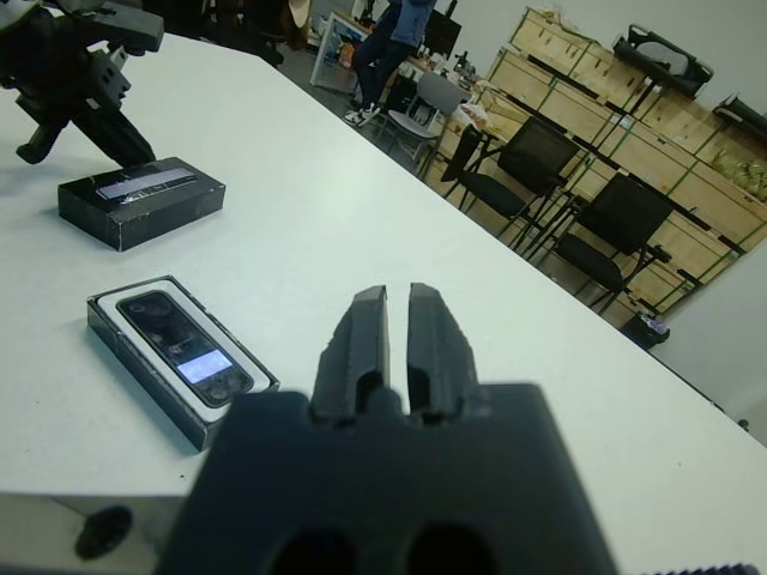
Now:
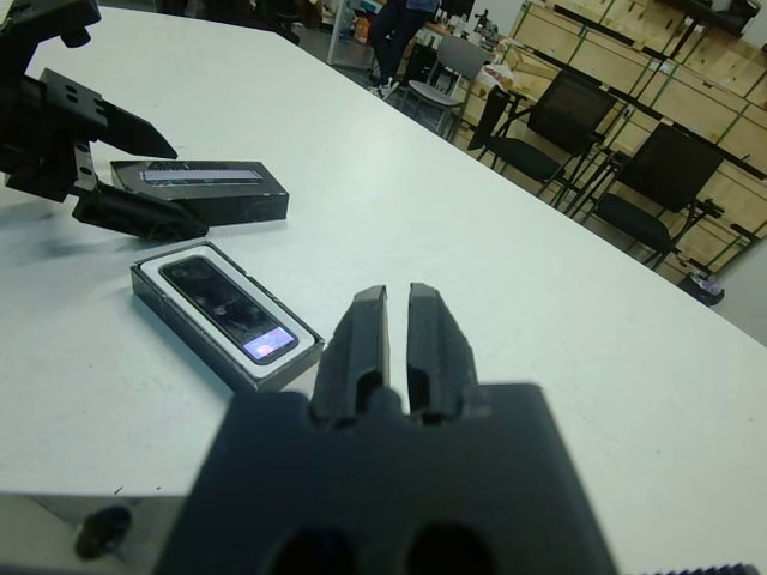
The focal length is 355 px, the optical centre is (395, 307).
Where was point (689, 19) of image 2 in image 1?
[649, 79]
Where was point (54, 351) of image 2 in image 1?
[2, 384]
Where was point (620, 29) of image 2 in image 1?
[586, 83]
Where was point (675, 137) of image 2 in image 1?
[630, 186]
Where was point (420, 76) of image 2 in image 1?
[400, 106]
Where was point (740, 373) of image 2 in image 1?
[672, 417]
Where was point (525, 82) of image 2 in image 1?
[498, 123]
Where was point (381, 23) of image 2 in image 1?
[366, 51]
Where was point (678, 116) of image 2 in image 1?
[634, 168]
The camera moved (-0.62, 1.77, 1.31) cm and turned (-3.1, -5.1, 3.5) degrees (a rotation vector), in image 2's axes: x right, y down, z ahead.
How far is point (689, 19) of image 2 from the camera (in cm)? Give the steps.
In image 1: (649, 79)
Lens distortion: too large to triangulate
Estimated depth ≈ 200.5 cm
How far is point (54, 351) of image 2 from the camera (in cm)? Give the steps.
In image 1: (2, 384)
Lens distortion: too large to triangulate
Estimated depth ≈ 16.9 cm
